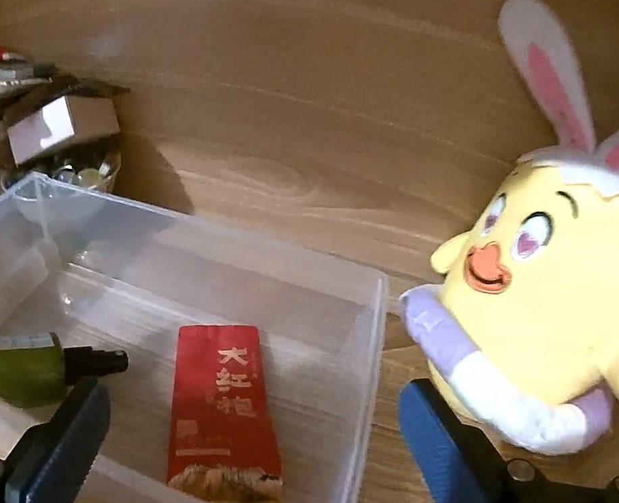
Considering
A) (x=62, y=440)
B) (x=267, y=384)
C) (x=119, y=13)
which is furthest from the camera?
(x=119, y=13)

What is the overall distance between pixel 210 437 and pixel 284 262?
4.33 inches

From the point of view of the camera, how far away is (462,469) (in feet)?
0.245

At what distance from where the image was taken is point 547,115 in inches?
9.70

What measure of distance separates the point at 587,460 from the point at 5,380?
391 millimetres

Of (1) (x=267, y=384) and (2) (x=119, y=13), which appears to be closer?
(1) (x=267, y=384)

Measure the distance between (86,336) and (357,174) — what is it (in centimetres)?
23.5

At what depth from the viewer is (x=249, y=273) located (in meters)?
0.258

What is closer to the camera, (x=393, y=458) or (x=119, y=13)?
(x=393, y=458)

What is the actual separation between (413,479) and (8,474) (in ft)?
0.722

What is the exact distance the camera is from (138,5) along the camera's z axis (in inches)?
10.77

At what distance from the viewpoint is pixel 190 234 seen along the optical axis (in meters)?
0.248

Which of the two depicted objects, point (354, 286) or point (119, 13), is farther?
point (119, 13)

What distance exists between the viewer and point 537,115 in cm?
26.4

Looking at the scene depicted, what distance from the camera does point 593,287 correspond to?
6.83 inches

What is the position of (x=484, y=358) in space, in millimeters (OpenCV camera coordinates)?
(91, 53, 196)

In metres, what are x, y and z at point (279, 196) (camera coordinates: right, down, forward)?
(-0.025, -0.047, 0.351)

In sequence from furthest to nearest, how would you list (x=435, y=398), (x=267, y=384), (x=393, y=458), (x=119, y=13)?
1. (x=119, y=13)
2. (x=267, y=384)
3. (x=393, y=458)
4. (x=435, y=398)

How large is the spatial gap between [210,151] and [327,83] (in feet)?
0.381

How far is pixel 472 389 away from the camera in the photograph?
18.9 cm

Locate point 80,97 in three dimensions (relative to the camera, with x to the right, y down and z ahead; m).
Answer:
(-0.178, -0.127, 0.279)

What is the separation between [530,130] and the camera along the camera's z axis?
27.3 centimetres

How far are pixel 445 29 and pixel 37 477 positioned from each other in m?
0.314
